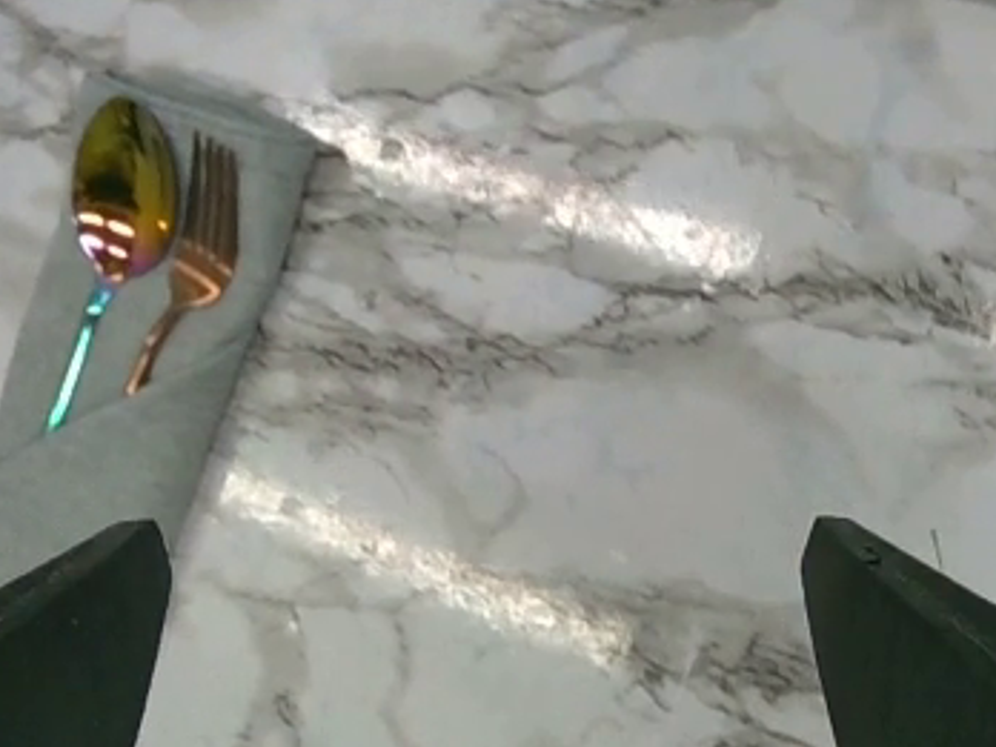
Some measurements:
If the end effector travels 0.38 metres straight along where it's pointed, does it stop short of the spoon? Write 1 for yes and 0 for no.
0

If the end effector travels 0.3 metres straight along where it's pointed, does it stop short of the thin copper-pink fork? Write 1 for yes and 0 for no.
0

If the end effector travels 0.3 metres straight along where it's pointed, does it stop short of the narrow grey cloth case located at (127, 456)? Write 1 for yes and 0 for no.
0

